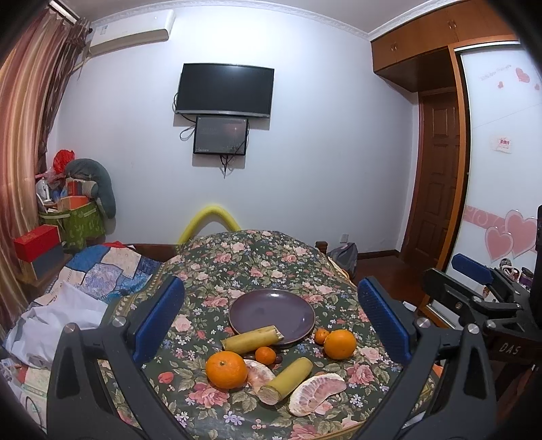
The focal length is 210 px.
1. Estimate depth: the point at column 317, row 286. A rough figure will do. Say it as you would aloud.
Sixty-one centimetres
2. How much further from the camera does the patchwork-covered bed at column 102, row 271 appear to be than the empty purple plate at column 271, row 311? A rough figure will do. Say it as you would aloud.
Twenty-four centimetres
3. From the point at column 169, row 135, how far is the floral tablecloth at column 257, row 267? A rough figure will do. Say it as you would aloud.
One hundred twenty-nine centimetres
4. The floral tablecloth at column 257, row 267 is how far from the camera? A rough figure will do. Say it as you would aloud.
Seventy-two centimetres
